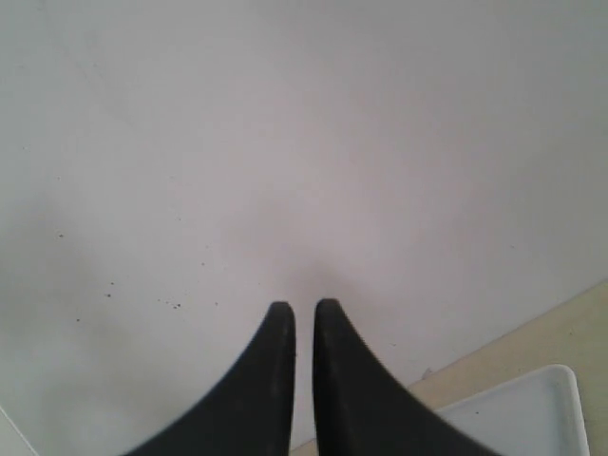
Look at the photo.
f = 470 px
How far into the scene is the spot at pixel [603, 136], counting from the camera in cm?
=> Depth: 56.7 centimetres.
How far back from the lens is the spot at pixel [304, 154] in cm?
=> Close to 68.1 centimetres.
What is the depth value of the spot at pixel [582, 114] in cm?
=> It's about 56.9 centimetres away.
which of the spot at pixel [28, 315] and the spot at pixel [528, 309] does the camera see from farther away
=> The spot at pixel [28, 315] is deeper.
Quick one: depth of the spot at pixel [117, 39] in cm?
=> Close to 72.1 centimetres.
